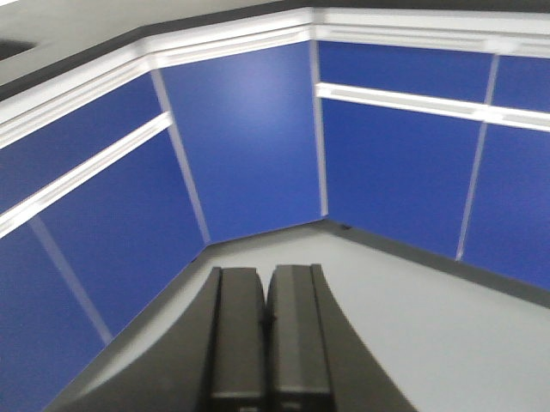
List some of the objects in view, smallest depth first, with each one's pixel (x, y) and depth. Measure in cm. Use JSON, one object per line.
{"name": "blue kitchen cabinet", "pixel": [34, 160], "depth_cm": 80.7}
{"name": "blue kitchen cabinet", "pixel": [522, 82], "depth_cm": 81.2}
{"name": "blue kitchen cabinet", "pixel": [461, 75], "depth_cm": 87.0}
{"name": "blue kitchen cabinet", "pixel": [46, 339], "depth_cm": 92.2}
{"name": "blue kitchen cabinet", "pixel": [509, 232], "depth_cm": 101.8}
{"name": "blue kitchen cabinet", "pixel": [127, 231], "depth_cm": 104.0}
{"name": "blue kitchen cabinet", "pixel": [403, 176], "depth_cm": 109.7}
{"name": "blue kitchen cabinet", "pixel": [245, 121], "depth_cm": 110.3}

